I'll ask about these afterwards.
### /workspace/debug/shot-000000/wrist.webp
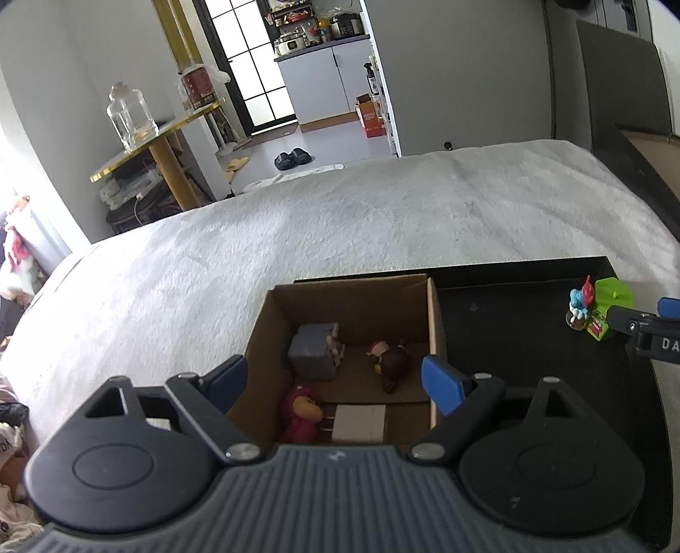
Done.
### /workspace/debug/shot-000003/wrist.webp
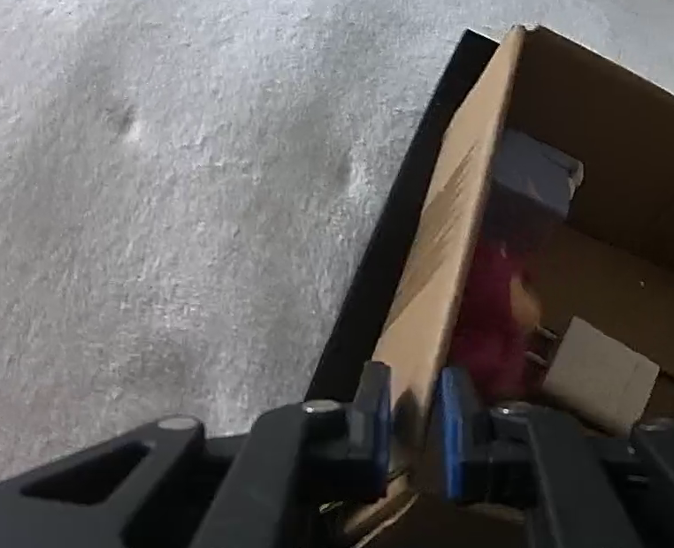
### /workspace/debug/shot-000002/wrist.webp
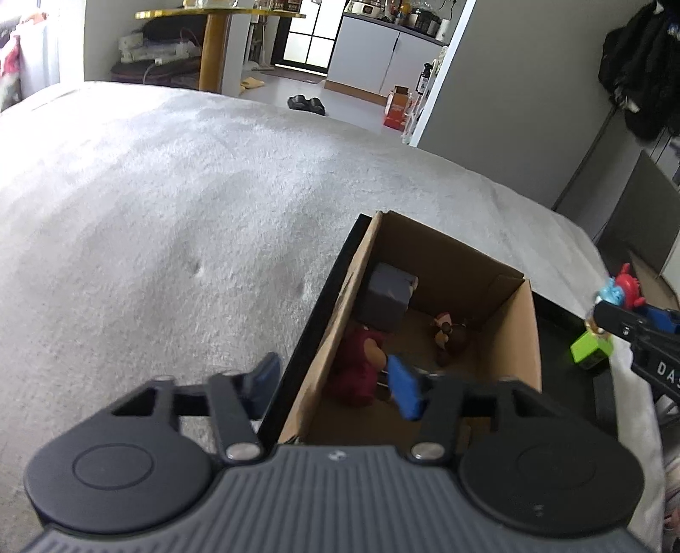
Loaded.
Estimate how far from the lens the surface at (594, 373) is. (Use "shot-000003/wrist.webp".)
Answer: 0.247 meters
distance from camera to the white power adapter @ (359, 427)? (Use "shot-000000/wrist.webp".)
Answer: 0.249 meters
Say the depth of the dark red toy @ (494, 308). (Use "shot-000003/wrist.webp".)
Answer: 0.226 meters
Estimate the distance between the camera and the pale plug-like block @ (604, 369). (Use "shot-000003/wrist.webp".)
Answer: 0.249 meters
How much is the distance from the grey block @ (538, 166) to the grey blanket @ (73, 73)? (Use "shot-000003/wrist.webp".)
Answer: 0.229 meters
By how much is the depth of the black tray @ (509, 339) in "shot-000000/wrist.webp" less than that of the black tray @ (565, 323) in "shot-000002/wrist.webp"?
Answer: 0.065 meters
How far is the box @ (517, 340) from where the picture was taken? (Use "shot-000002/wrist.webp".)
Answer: 0.231 meters
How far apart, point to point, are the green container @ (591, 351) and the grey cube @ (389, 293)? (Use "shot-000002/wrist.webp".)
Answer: 0.305 meters
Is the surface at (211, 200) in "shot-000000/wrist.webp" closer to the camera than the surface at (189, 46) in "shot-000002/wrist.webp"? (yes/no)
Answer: no
